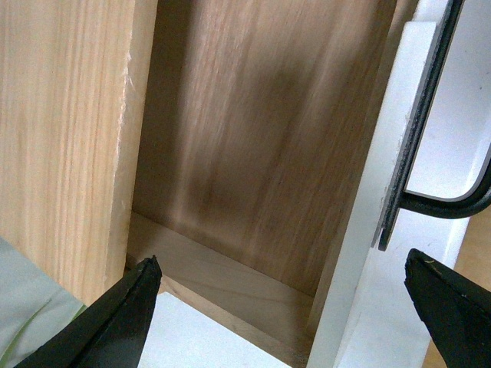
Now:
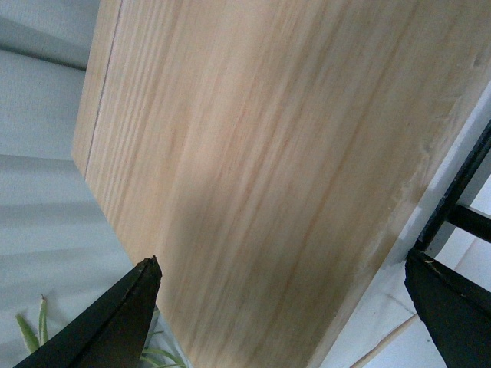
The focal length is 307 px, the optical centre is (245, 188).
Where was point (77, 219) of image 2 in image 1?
out of view
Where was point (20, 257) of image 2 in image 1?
out of view
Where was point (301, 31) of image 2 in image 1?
[68, 62]
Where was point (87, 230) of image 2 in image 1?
out of view
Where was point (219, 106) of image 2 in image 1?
[42, 115]
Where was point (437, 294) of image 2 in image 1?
on the gripper
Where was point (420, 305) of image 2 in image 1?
on the gripper
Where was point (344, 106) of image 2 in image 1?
[93, 97]
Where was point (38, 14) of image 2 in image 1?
out of view
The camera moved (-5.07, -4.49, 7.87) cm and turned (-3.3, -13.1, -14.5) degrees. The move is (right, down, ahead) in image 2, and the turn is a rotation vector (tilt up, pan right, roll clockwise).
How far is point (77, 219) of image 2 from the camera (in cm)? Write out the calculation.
Same point in image 1: out of view, so can't triangulate
Depth by eye ≈ 36.1 cm
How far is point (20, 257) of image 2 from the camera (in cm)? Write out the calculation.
Same point in image 1: out of view, so can't triangulate
Depth by eye ≈ 35.0 cm
